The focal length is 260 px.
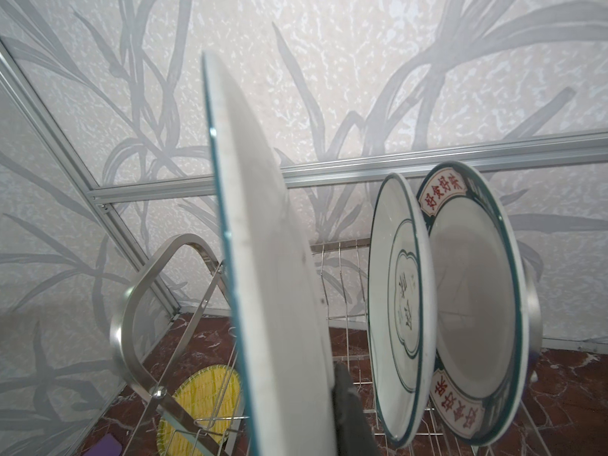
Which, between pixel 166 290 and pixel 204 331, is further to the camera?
pixel 166 290

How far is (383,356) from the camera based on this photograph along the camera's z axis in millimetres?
258

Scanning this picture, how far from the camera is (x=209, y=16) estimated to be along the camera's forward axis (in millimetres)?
395

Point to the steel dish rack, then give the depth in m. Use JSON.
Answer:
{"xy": [135, 300], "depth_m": 0.243}

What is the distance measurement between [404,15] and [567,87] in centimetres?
22.2

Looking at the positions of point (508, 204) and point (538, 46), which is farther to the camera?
point (508, 204)

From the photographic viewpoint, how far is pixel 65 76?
0.531 m

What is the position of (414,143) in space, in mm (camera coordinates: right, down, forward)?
(175, -125, 400)

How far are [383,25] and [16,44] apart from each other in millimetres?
684

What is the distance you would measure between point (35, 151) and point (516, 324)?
33.46 inches

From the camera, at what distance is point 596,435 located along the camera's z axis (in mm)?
370

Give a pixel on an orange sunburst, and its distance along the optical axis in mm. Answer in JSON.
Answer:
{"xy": [197, 404], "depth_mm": 88}

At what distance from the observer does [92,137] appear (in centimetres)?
59.6

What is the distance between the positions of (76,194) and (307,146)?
0.593m

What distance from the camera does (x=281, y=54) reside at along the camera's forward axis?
0.392 m

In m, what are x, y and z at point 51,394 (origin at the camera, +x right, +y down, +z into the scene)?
(-0.564, 0.350, 0.599)

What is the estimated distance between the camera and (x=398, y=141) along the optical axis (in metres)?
0.406

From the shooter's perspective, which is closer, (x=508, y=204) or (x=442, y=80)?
(x=442, y=80)

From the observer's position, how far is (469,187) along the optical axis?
0.180 metres
